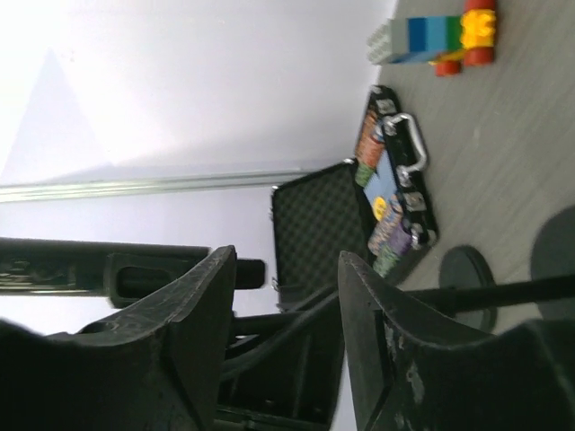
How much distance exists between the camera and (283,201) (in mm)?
883

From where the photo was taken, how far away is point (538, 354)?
0.03 m

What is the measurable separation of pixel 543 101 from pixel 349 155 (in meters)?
0.67

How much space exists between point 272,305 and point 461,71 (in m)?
0.57

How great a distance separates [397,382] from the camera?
65mm

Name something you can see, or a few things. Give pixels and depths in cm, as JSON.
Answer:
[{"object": "microphone", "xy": [44, 265], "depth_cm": 21.7}]

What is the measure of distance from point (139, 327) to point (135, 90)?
78.1 cm

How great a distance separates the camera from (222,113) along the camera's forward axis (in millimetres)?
828

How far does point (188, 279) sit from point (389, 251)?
0.53 metres

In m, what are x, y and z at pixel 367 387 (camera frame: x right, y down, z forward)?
(0.019, 0.040, 0.090)

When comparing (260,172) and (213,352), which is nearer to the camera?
(213,352)

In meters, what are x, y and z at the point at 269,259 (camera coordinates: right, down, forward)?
(-0.039, 0.099, 0.870)

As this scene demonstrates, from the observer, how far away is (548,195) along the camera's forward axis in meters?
0.32

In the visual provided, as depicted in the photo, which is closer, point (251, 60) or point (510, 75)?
point (510, 75)

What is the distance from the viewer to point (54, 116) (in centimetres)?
80.3

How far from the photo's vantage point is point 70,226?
91.8 cm

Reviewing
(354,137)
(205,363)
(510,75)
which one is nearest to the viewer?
(205,363)

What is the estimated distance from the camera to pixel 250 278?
0.24 meters
